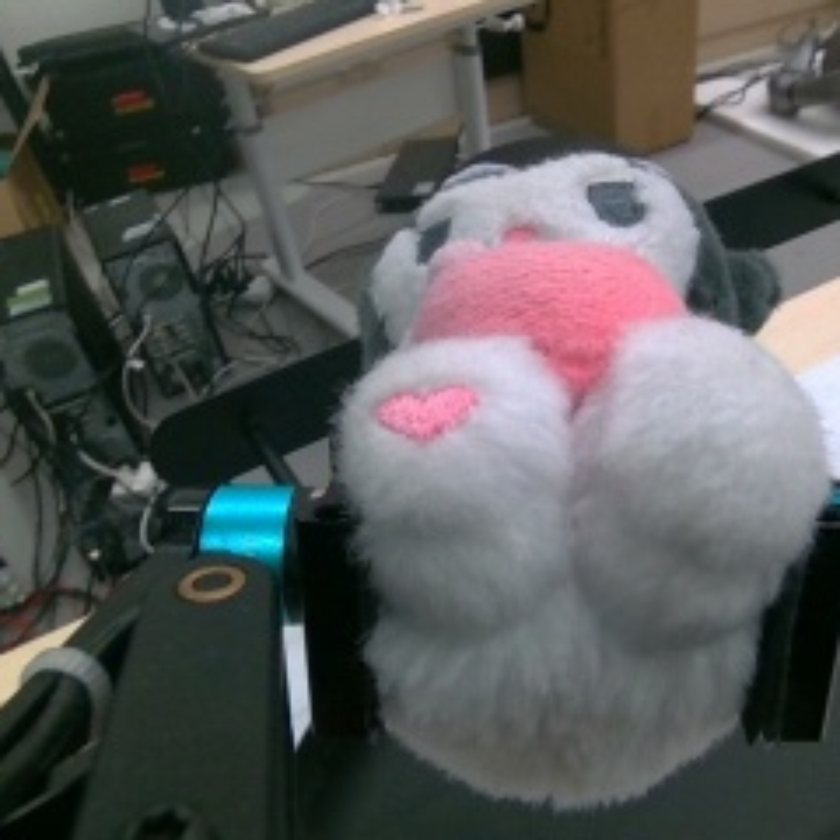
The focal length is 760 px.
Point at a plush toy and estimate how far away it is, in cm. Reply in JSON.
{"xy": [586, 474], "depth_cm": 6.4}
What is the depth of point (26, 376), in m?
1.32
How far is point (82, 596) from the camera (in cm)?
132.4
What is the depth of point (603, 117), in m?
2.26
